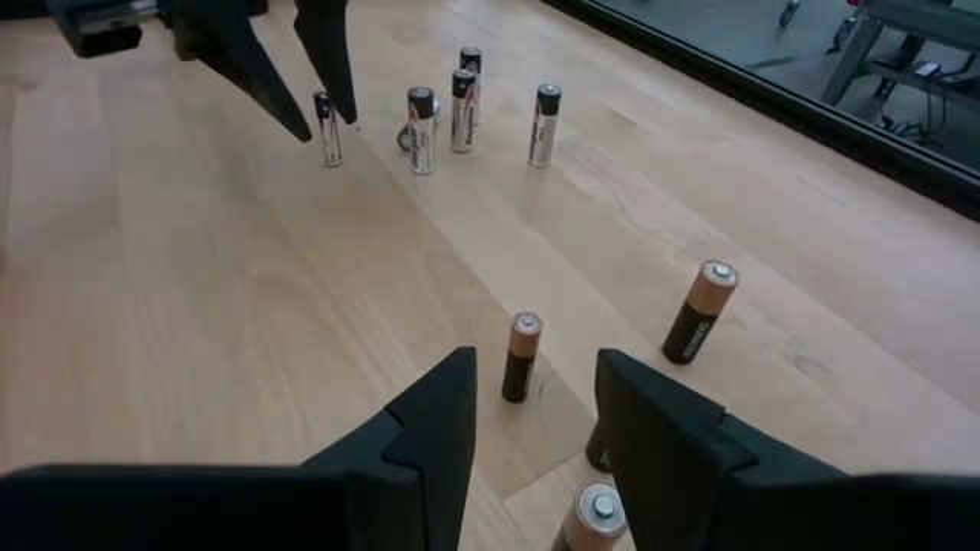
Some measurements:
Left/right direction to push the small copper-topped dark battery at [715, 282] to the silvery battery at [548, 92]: left.
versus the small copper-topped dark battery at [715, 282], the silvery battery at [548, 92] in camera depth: farther
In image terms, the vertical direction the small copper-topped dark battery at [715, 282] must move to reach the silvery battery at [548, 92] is up.
